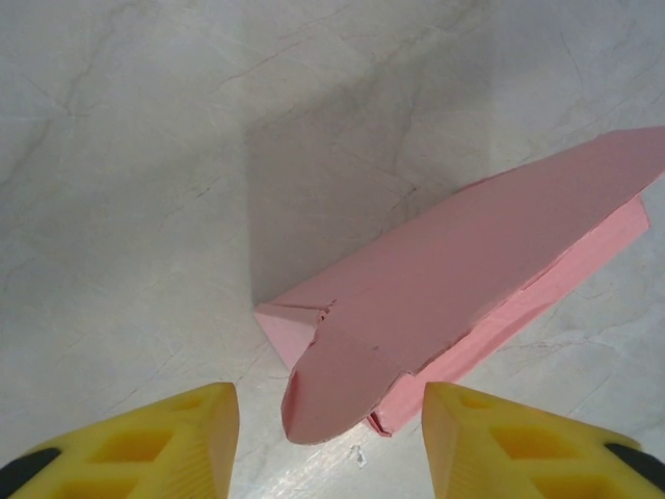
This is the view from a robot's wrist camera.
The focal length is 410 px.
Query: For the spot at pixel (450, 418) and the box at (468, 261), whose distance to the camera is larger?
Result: box at (468, 261)
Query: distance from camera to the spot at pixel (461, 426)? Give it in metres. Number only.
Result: 0.069
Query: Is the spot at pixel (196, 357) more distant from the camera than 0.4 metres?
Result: No
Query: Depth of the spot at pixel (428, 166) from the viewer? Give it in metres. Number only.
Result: 0.259
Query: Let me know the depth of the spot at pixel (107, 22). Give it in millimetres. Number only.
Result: 204
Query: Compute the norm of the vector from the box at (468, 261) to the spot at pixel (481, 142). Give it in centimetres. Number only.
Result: 18.6
